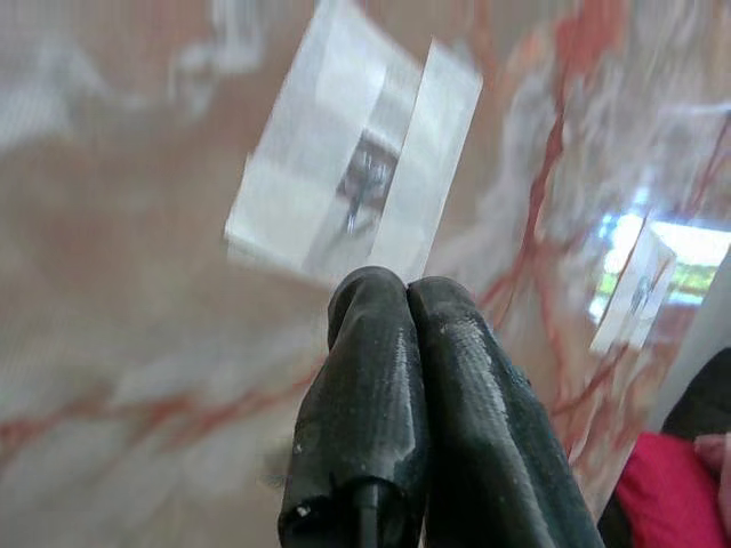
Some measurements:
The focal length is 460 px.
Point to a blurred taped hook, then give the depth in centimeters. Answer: (362, 183), 17.4 cm
